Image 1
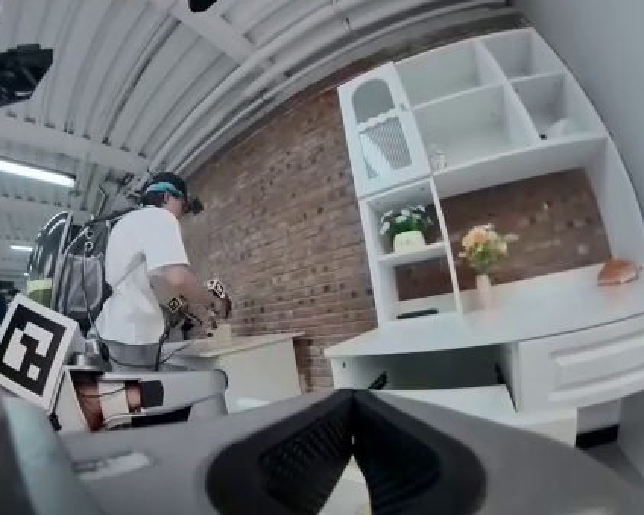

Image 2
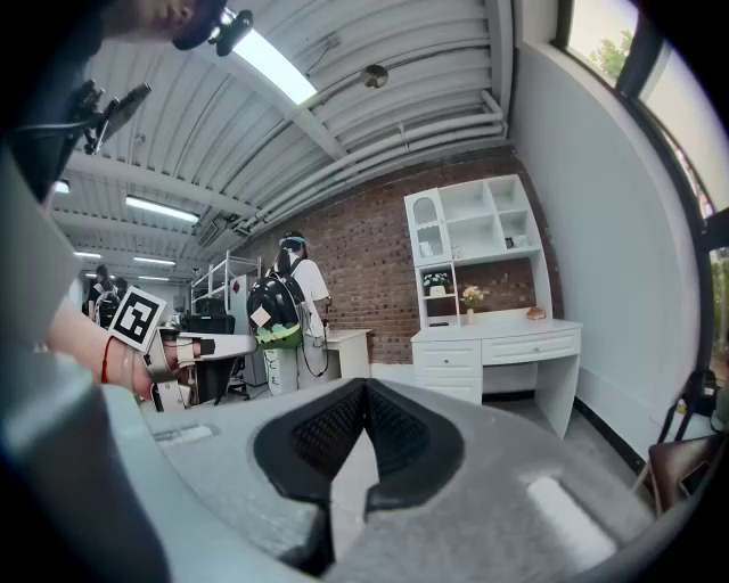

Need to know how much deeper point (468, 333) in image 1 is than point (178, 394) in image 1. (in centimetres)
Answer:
About 25.1 centimeters.
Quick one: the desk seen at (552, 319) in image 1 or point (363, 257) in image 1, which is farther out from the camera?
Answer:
Point (363, 257) in image 1.
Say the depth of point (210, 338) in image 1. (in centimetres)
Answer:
About 124.4 centimeters.
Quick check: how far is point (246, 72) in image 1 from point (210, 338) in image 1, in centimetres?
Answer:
About 177.2 centimeters.
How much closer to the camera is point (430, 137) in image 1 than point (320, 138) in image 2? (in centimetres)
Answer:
44.4 centimeters.
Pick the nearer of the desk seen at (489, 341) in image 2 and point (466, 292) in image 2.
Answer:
The desk seen at (489, 341) in image 2.
